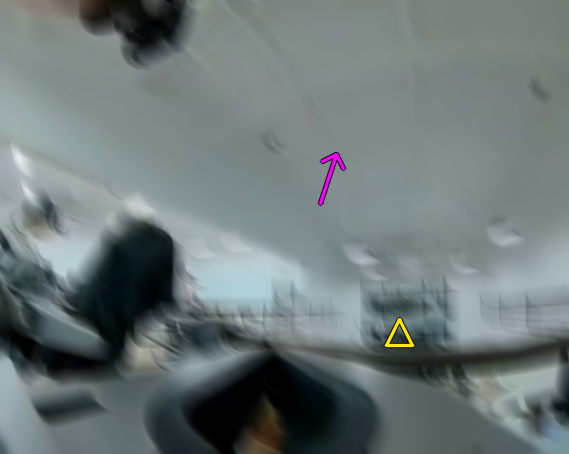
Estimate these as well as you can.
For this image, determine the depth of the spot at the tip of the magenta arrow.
3.24m
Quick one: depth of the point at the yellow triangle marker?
5.98m
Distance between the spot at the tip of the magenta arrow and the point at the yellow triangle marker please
6.81m
